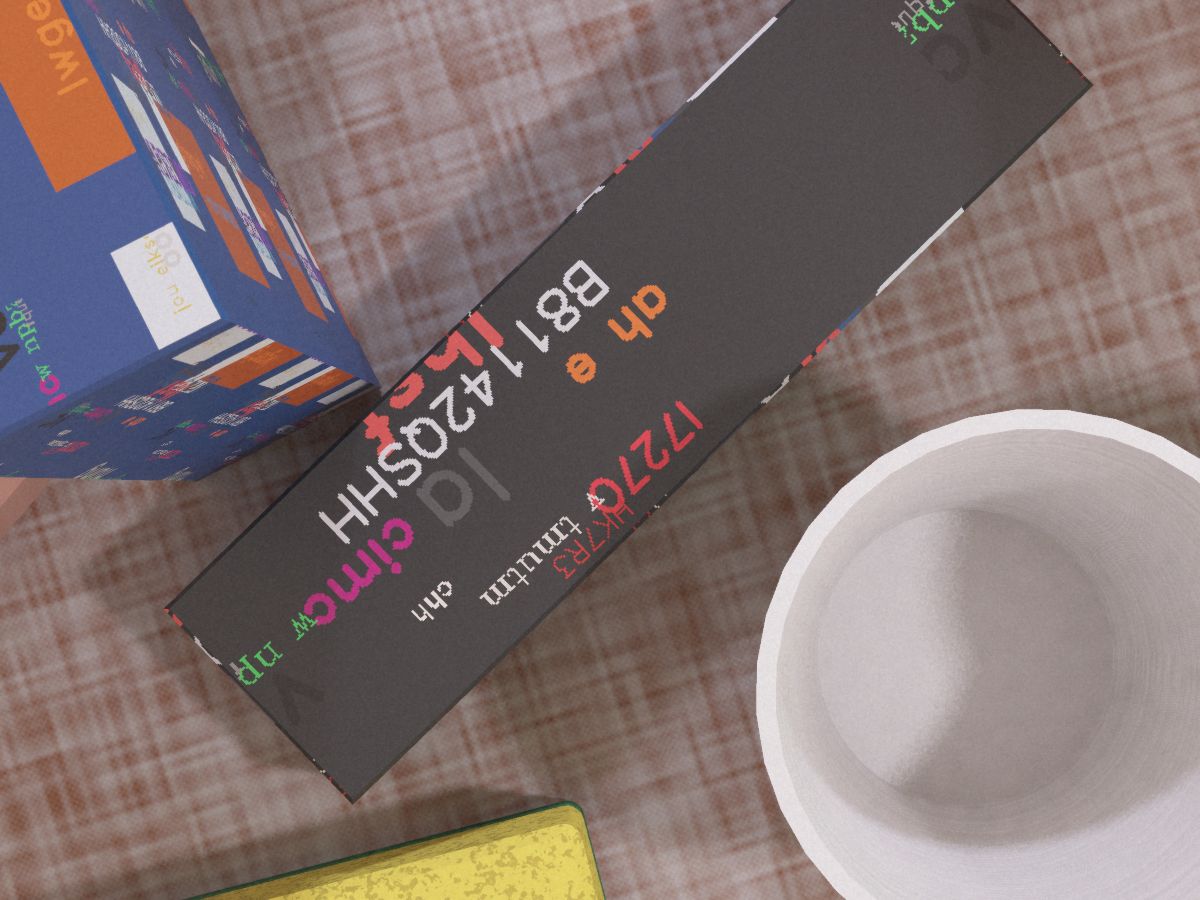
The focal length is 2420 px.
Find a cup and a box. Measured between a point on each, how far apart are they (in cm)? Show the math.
Cup: at (995, 668), depth ≈ 45.1 cm
Box: at (616, 364), depth ≈ 42.1 cm
Difference in the image plane ≈ 9.0 cm
Depth difference = 45.1 - 42.1 = 3.0 cm
Total distance = √(difference in the image plane² + depth difference²) = √(9.0² + 3.0²) = 9.5 cm
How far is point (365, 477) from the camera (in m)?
0.42
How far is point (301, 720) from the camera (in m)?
0.42
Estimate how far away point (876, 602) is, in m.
0.45
